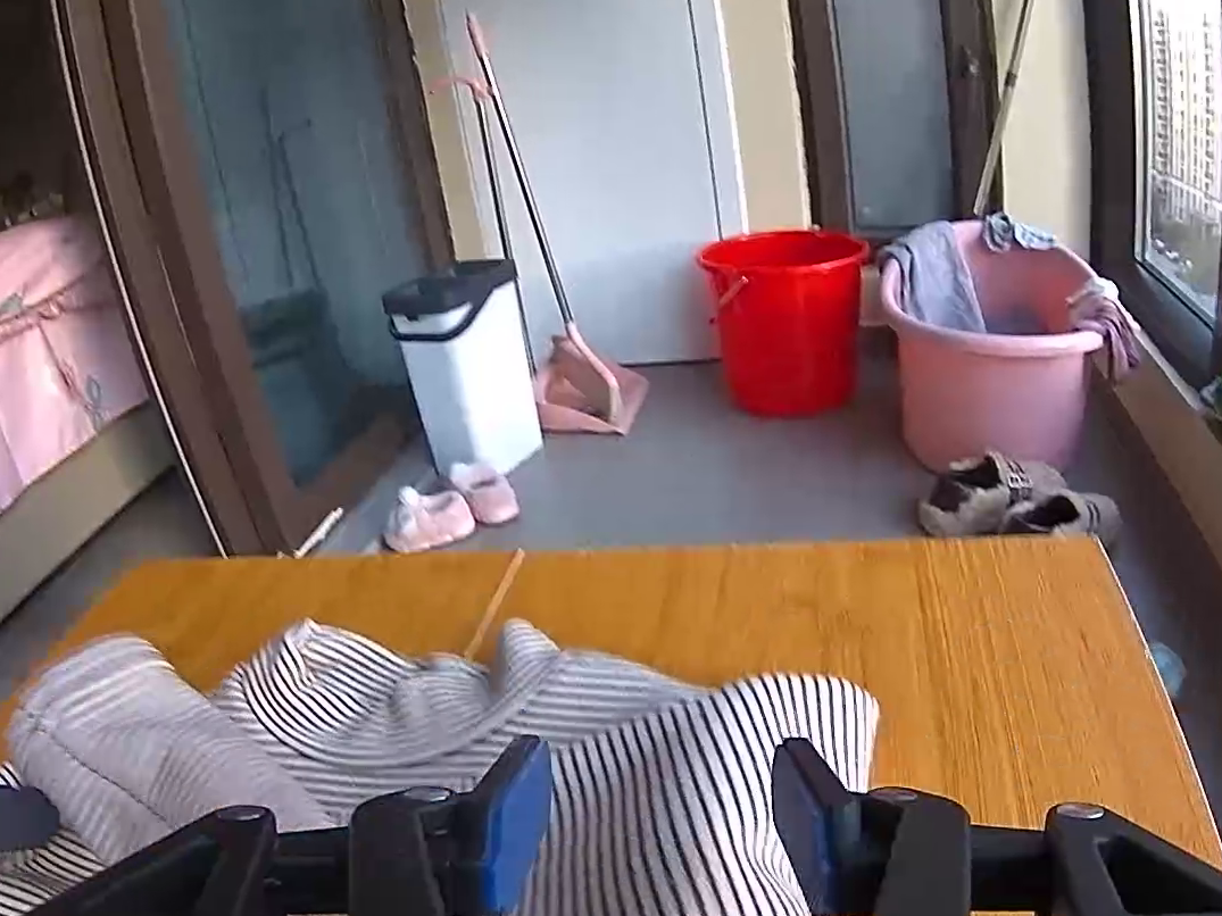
Tell me the distance between the white bin near (466,366) and the red bucket near (786,314). Measure in cm. Roughly is fine. Don't use digits. -> Sixty centimetres.
width of the red bucket near (786,314), in cm? Roughly is fine. Don't use digits. -> Twenty-nine centimetres.
For the pink tub near (989,366) and the red bucket near (786,314), whose distance to the camera is larger? -> The red bucket.
